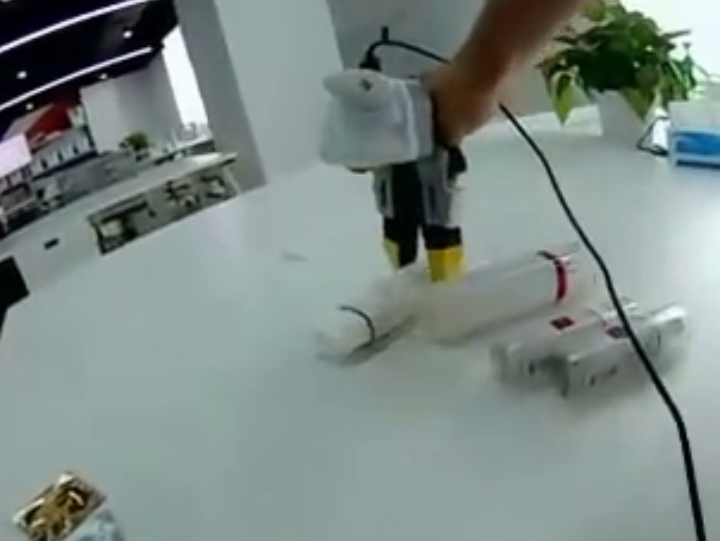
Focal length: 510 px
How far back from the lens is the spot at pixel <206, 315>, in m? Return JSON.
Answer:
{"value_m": 0.54}
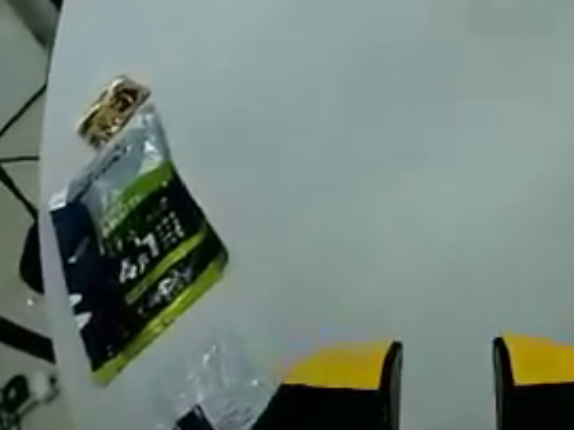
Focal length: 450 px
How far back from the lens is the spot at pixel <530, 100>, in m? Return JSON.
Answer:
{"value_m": 0.18}
